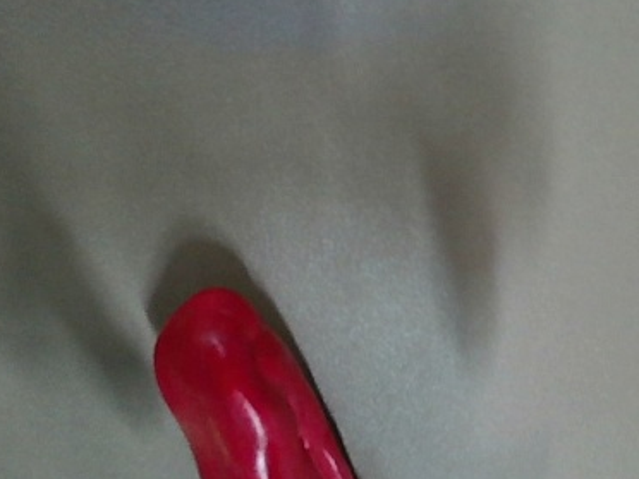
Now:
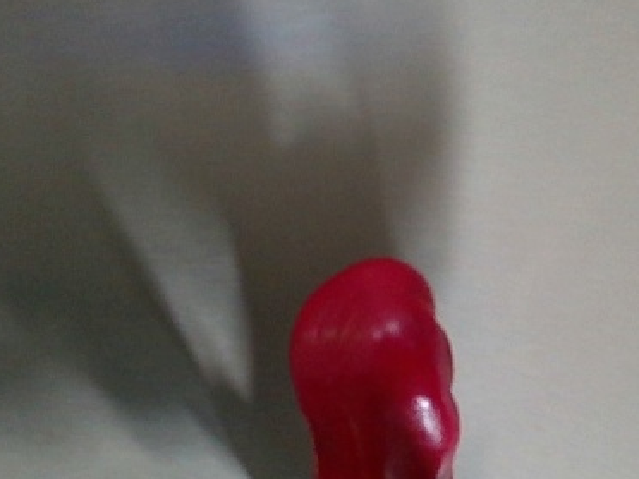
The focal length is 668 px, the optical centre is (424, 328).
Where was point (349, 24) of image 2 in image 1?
[401, 145]
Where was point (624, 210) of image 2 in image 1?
[612, 294]
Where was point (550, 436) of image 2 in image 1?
out of view
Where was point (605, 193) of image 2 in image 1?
[596, 279]
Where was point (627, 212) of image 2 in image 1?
[615, 296]
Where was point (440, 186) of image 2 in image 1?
[462, 264]
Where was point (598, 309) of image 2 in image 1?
[592, 376]
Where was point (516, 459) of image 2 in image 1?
out of view
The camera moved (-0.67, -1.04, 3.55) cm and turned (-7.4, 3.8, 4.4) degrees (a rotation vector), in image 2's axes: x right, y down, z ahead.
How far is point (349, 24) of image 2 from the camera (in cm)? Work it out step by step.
Match in image 1: (401, 145)
Lens distortion: small
Without the rotation = (401, 145) rotated by (7.4, -3.8, -4.4) degrees = (336, 51)
Parallax in y = 51 - 24 = 27 px
Pixels from centre = 51 - 328 = -277 px
Depth = (focal length * move down - pixels from centre * move ahead) / parallax = (668 * (-1.04) - (-277) * 3.55) / 27 = (-694.72 - (-983.35)) / 27 = 288.63 / 27 = 10.7 cm
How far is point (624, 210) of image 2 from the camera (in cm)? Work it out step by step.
Match in image 1: (612, 294)
Lens distortion: small
Without the rotation = (612, 294) rotated by (7.4, -3.8, -4.4) degrees = (561, 195)
Parallax in x = 561 - 624 = -63 px
Pixels from centre = 561 - 424 = 137 px
Depth = (focal length * move right - pixels from centre * move ahead) / parallax = (668 * (-0.67) - 137 * 3.55) / (-63) = (-447.56 - 486.35) / (-63) = -933.91 / (-63) = 14.8 cm
